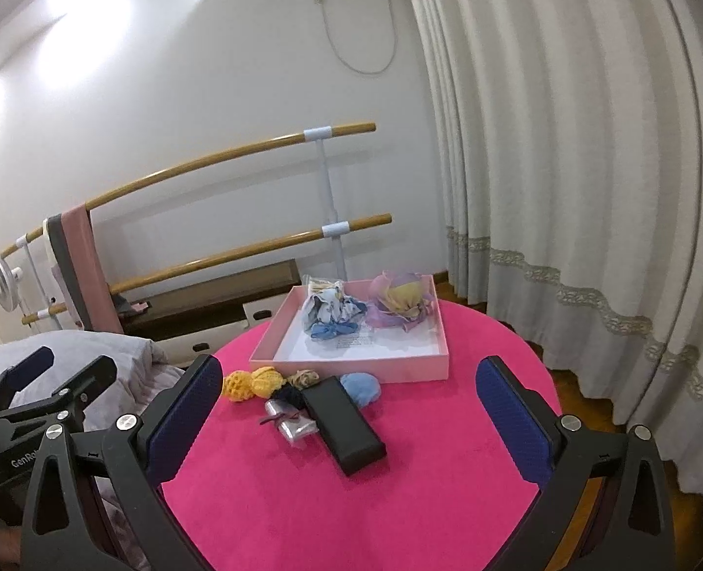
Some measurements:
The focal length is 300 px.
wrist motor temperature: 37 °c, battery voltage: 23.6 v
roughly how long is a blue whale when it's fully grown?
a fully grown blue whale is usually around 25 metres long, and some get to about 30.

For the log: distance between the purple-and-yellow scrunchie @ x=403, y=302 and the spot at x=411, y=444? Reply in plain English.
Measured point to point, the purple-and-yellow scrunchie @ x=403, y=302 and the spot at x=411, y=444 are 0.230 metres apart.

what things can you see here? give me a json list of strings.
["pink table", "pink open box", "black case", "scrunchies", "curtain", "wooden rails", "gripper jaws"]

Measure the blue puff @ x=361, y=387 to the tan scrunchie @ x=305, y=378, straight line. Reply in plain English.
Measured in 3D, the distance from the blue puff @ x=361, y=387 to the tan scrunchie @ x=305, y=378 is 0.075 metres.

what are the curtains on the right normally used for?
they're used to cover a window and block light or give privacy.

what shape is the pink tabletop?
round

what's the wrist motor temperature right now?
the wrist motor is at 37 °c.

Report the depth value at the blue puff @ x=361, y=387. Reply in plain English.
Looking through the camera, the blue puff @ x=361, y=387 is about 0.358 metres away.

